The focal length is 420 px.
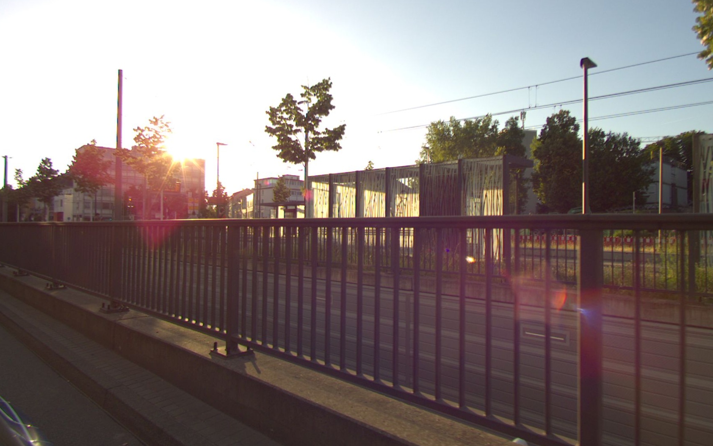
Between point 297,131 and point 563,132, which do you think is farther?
point 563,132

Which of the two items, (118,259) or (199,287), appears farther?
(199,287)

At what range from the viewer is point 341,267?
10.2m

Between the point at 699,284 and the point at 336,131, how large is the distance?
9.59 meters

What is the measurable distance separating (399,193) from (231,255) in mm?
5428

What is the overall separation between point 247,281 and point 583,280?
8292mm

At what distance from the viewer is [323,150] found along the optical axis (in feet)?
40.9

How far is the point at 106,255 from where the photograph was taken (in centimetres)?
499

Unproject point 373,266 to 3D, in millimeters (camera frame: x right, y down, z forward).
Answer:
(357, 905, 9060)

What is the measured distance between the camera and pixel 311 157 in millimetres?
12721

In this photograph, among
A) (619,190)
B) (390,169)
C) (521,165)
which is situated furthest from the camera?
(619,190)

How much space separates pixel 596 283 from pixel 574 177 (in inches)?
2174

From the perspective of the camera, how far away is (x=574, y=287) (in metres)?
6.81

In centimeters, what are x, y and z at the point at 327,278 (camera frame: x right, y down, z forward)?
(-67, 126, 983)

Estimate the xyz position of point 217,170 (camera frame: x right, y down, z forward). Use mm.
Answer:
(-6296, -2297, 19052)

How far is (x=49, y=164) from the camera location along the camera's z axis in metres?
32.8

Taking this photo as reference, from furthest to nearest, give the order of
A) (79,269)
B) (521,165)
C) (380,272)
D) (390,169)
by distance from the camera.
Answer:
1. (390,169)
2. (521,165)
3. (380,272)
4. (79,269)

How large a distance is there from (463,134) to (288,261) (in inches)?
2518

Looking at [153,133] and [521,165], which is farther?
[153,133]

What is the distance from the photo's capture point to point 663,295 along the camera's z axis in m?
6.10

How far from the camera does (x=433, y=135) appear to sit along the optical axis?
241 ft

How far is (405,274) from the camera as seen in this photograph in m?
9.02

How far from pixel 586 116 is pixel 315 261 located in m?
6.88
